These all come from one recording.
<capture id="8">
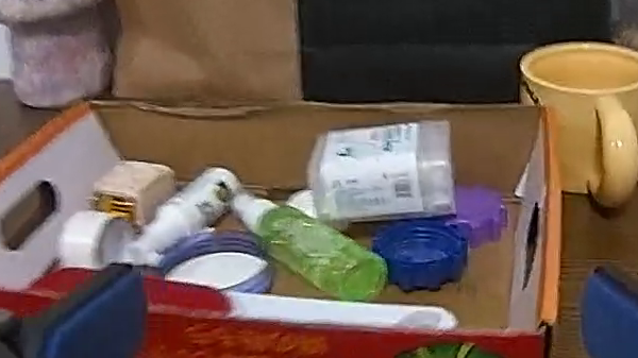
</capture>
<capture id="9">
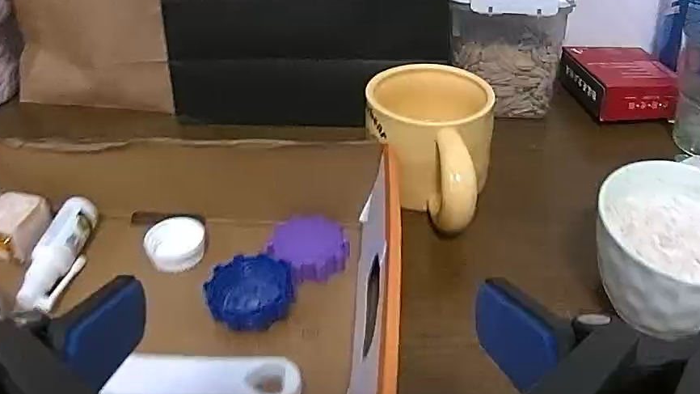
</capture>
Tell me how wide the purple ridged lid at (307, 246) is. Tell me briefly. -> Just about 5 centimetres.
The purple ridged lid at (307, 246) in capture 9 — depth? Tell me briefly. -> 39 centimetres or so.
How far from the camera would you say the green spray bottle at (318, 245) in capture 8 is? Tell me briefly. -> Depth: 43 centimetres.
